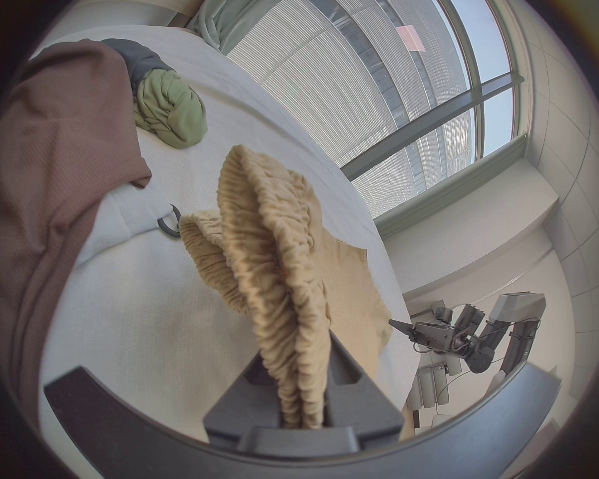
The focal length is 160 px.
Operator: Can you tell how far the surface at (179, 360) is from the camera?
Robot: 8 cm
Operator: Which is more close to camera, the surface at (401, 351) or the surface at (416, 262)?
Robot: the surface at (401, 351)
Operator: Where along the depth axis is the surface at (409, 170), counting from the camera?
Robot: 134 cm
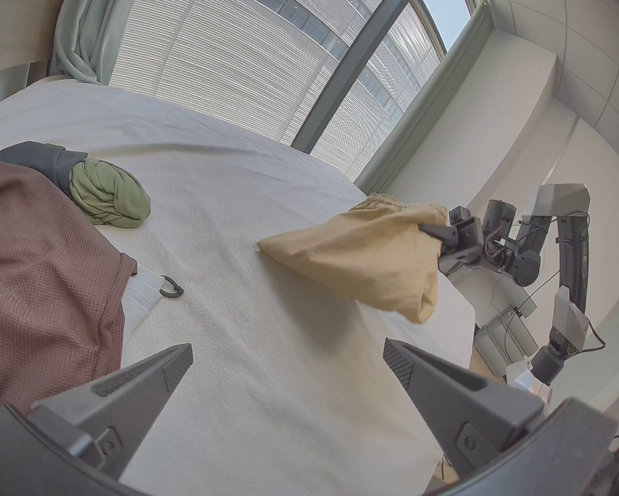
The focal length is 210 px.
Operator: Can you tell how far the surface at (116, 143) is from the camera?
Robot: 28 cm
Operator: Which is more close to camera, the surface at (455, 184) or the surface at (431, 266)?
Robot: the surface at (431, 266)
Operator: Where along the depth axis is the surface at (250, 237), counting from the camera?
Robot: 34 cm
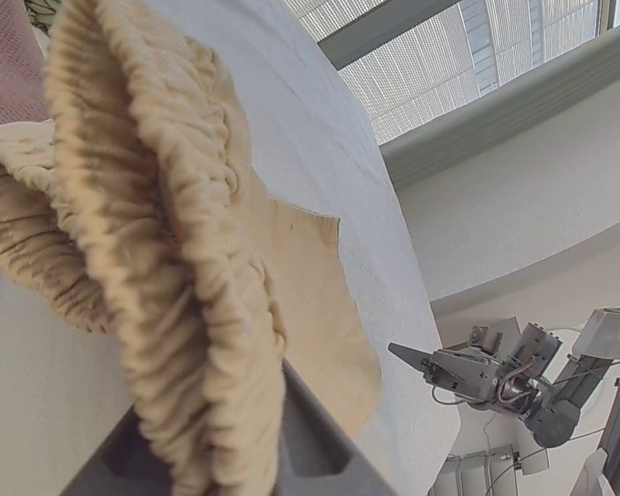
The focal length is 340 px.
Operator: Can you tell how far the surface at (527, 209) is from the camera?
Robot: 192 cm
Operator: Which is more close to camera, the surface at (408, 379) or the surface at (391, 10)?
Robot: the surface at (408, 379)
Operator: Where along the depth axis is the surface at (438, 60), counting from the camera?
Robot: 157 cm
